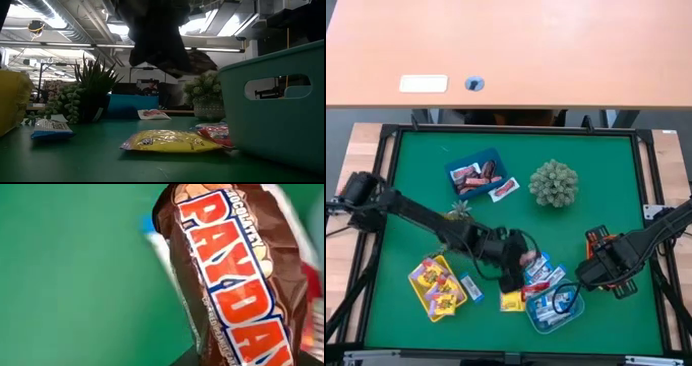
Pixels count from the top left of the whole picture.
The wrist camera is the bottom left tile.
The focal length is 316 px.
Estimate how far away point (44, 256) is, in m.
0.177
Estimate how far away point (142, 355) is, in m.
0.178
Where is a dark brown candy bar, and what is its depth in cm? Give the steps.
Pixel: (238, 292)
Opposite edges: (193, 327), (307, 306)
Size in the image = √((307 - 193)² + (327 - 306)²) = 116 px
Real size ≈ 3.0 cm
Distance from the camera = focal length · real size / size in the image = 316 · 3.0 / 116 = 8.2 cm
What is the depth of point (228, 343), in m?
0.077
